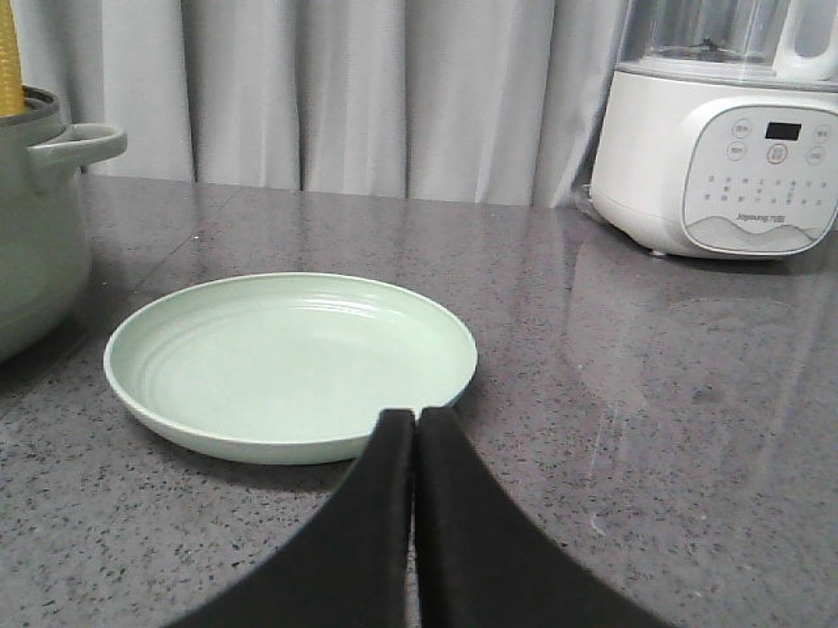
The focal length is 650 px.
green plate position in the image: (290,355)
